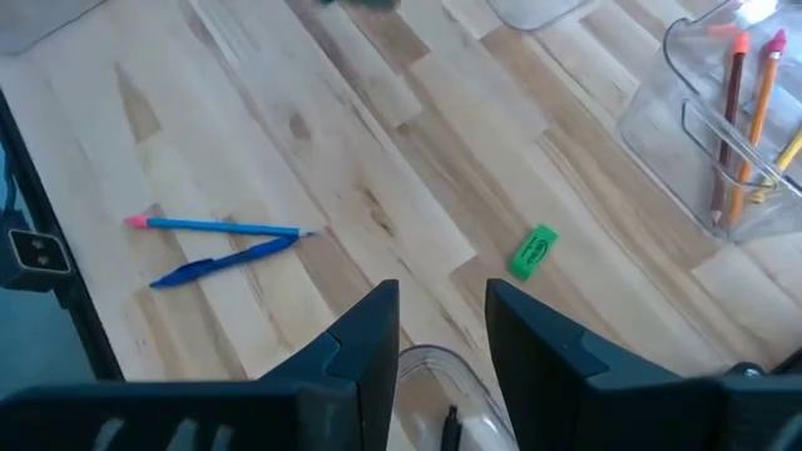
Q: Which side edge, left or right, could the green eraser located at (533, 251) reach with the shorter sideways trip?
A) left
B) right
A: B) right
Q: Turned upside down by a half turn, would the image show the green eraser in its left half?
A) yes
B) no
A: A) yes
